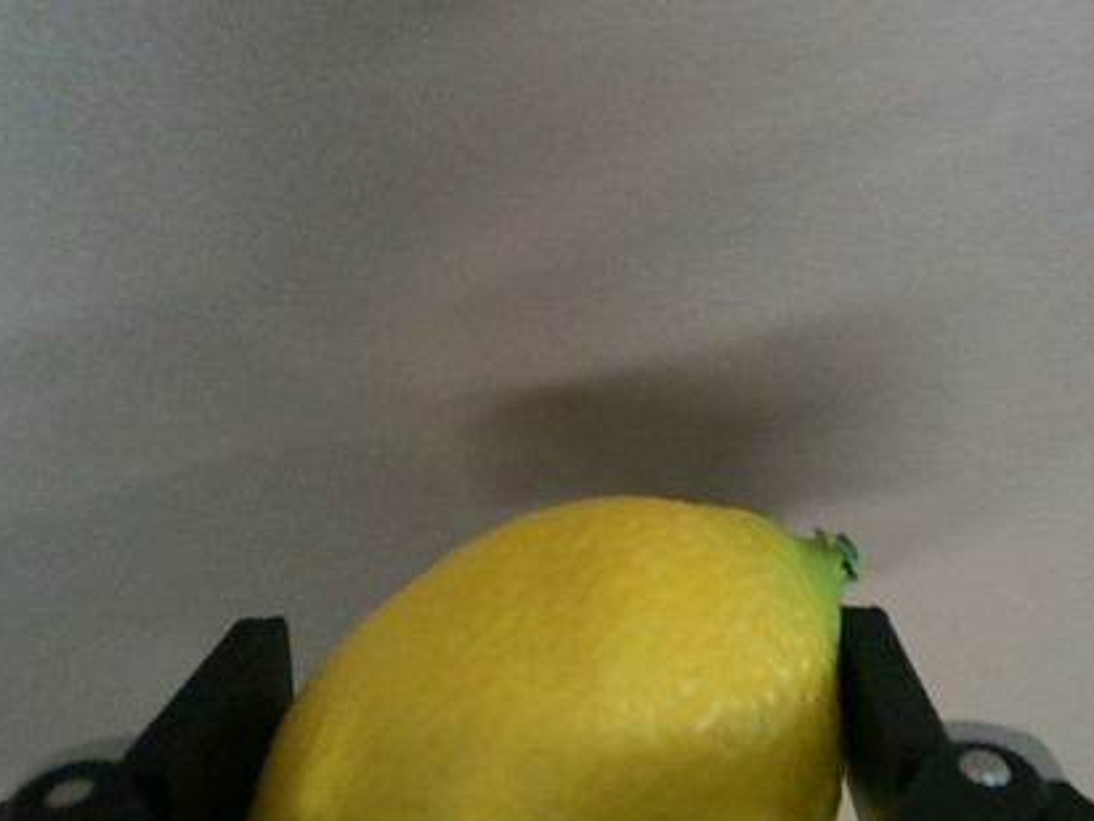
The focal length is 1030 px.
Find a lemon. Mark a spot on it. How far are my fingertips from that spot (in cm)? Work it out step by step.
Where the fingertips would meet: at (562, 633), depth ~ 16.4 cm
Lemon: at (585, 708), depth ~ 11.5 cm
Ahead = object depth - fingertip depth = 11.5 - 16.4 = -4.9 cm
Right of the fingertips ~ 0.6 cm
Down from the fingertips ~ -0.9 cm
Distance = sqrt(ahead**2 + right**2 + down**2) = sqrt((-4.9)**2 + 0.6**2 + (-0.9)**2) = 5.0 cm
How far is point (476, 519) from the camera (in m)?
0.19
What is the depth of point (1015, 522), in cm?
20.1
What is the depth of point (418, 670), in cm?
12.1
